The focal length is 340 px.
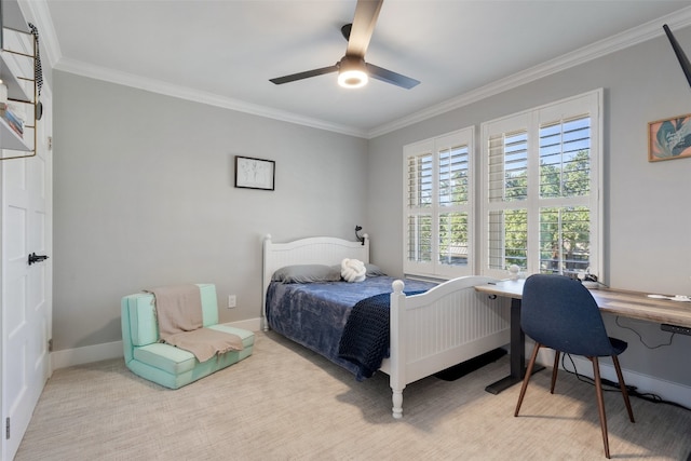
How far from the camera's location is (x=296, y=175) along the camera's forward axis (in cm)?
411

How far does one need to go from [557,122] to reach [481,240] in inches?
46.9

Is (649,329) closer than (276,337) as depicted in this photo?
Yes

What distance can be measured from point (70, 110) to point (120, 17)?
43.2 inches

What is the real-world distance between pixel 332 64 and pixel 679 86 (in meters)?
2.41

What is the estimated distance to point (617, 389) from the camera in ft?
7.91

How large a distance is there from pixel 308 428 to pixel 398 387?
589 millimetres

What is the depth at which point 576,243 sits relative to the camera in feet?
8.69

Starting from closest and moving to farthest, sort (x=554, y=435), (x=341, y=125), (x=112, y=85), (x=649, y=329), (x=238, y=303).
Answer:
(x=554, y=435) < (x=649, y=329) < (x=112, y=85) < (x=238, y=303) < (x=341, y=125)

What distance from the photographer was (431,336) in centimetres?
231

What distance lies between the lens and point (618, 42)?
2436mm

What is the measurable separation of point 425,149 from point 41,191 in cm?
346

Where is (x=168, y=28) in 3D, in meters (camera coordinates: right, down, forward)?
(-1.23, -1.40, 2.36)

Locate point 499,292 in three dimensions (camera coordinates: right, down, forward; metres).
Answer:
(1.07, 0.43, 2.36)

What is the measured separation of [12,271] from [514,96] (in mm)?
3772

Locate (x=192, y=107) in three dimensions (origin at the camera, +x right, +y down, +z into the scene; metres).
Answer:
(-1.54, -1.24, 3.42)

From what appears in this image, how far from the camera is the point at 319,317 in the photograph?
2.88m

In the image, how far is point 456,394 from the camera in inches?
93.5

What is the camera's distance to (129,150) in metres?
3.10

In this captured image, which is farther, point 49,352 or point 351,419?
point 49,352

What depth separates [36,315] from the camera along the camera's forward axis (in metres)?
2.24

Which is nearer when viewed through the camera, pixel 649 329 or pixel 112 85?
pixel 649 329

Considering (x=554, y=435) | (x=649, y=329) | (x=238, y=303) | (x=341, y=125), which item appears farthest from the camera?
(x=341, y=125)
